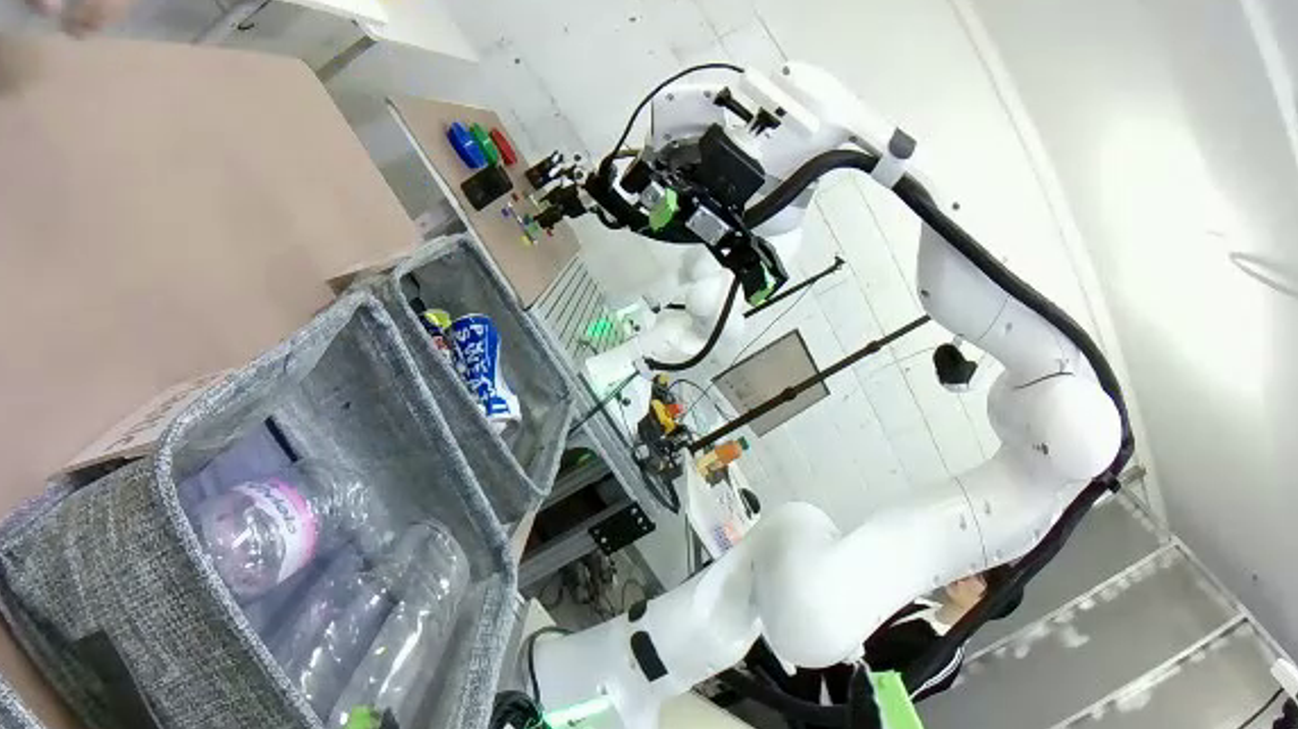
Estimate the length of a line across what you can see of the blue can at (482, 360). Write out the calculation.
Physical size ≈ 11.8 cm
Opposite edges: (468, 314), (503, 427)
Size in pixels = √((503 − 468)² + (427 − 314)²) = 118 px
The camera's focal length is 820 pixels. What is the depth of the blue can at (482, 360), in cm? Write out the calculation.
Depth = focal length × physical size / size in pixels = 820 × 11.8 / 118 = 82.0 cm
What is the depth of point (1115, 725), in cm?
269.1
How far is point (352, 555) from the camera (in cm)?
52.8
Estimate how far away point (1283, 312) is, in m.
1.76
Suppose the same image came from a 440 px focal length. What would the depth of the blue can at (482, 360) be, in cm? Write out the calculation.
Depth = focal length × physical size / size in pixels = 440 × 11.8 / 118 = 44.0 cm
